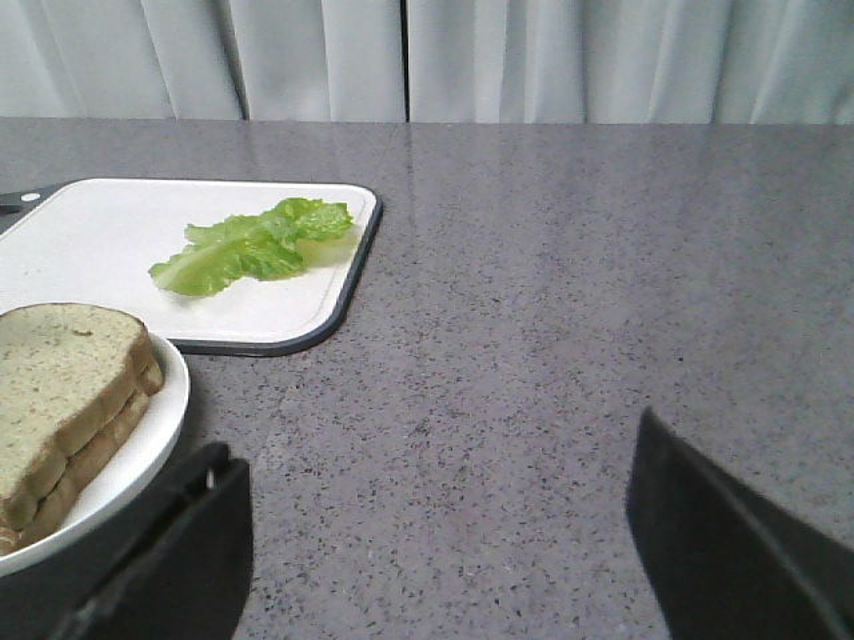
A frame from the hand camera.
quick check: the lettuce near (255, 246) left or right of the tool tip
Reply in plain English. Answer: From what I can see, left.
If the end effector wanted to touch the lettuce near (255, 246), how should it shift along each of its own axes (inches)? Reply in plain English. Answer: Go 5.2 inches to the left, 2.4 inches down and 14.8 inches forward.
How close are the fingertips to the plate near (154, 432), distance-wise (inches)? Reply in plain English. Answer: 11.2 inches, roughly.
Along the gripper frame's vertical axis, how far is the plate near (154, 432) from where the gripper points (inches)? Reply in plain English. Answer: For the arm to point straight at the plate near (154, 432), its up/down shift in the gripper frame is 4.7 inches down.
